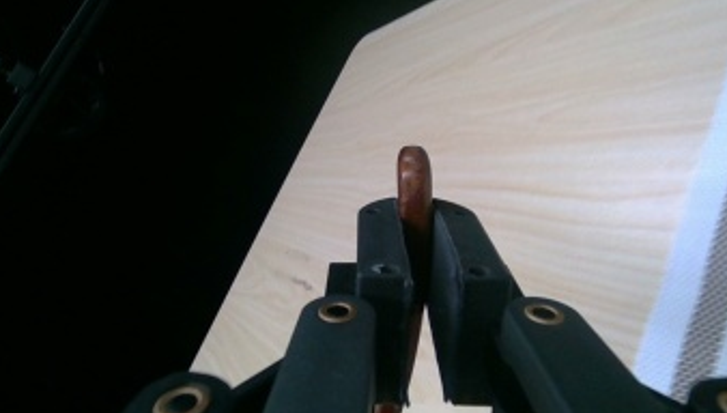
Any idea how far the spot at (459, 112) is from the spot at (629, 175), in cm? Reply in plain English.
The real-world distance between the spot at (459, 112) and the spot at (629, 175) is approximately 16.5 cm.

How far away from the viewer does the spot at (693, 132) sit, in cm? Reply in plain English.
The spot at (693, 132) appears at a camera distance of 20.8 cm.

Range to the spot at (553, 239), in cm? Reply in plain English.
From the lens, the spot at (553, 239) is about 24.2 cm away.

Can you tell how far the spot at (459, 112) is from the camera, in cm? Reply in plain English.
The spot at (459, 112) sits 36.9 cm from the camera.

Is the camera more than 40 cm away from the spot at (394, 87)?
Yes.

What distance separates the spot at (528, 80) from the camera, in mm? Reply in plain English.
The spot at (528, 80) is at a depth of 320 mm.

